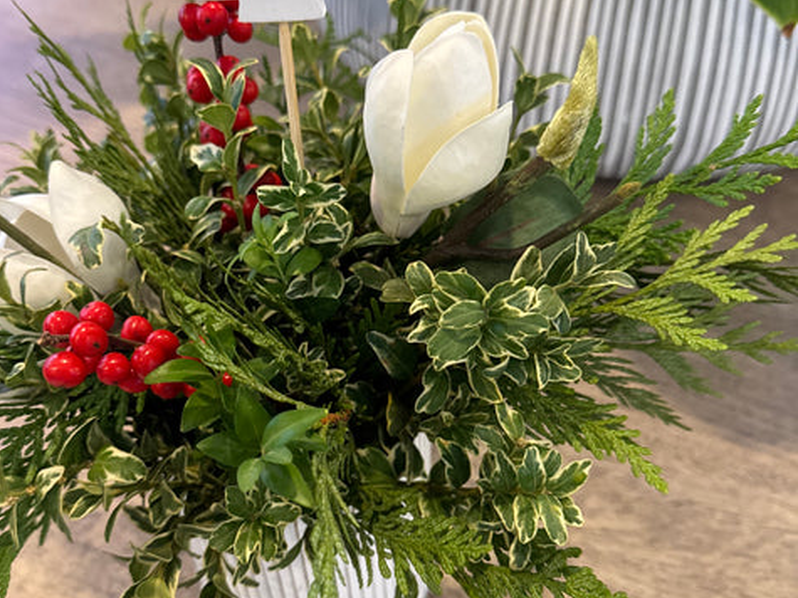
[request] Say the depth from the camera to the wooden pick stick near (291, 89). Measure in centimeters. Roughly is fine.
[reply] 66
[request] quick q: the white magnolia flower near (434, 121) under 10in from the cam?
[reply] No
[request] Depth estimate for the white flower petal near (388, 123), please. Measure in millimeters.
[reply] 625
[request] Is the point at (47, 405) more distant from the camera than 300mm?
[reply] Yes
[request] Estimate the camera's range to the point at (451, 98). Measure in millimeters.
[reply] 626
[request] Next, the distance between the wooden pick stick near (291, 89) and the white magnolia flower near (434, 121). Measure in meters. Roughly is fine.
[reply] 0.07
